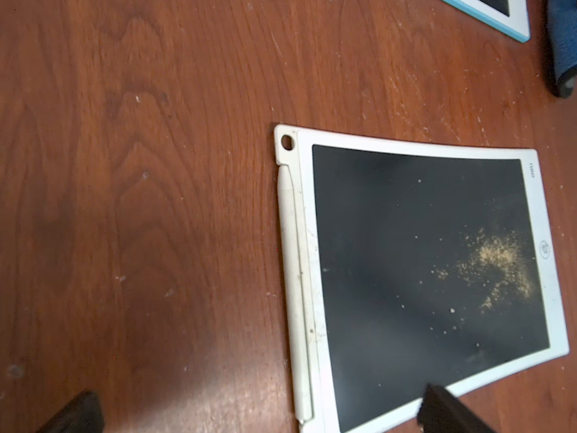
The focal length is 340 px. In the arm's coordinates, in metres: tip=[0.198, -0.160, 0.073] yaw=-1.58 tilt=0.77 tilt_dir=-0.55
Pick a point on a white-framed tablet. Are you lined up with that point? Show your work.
White-framed tablet: pixel (402, 213)
Spot straight below the gripper: (203, 354)
Gap right in the image ≈ 0.121 m
Gap up in the image ≈ 0.065 m
Image right, in the arm's axes = (cos(yaw), sin(yaw)) = (cos(-1.58), sin(-1.58)) = (-0.009, -1.000)
Image up, in the arm's axes = (-sin(yaw), cos(yaw)) = (1.000, -0.009)
Move = gap right · image right + gap up · image up = 0.121 · (-0.009, -1.000) + 0.065 · (1.000, -0.009) = (0.064, -0.122) m
Target = tip + move = (0.198, -0.160) + (0.064, -0.122) = (0.262, -0.282) m
Distance to move = √(0.064² + (-0.122)²) = 0.138 m
Lined up (within 0.02 m)? 0.138 ≥ 0.02, so no
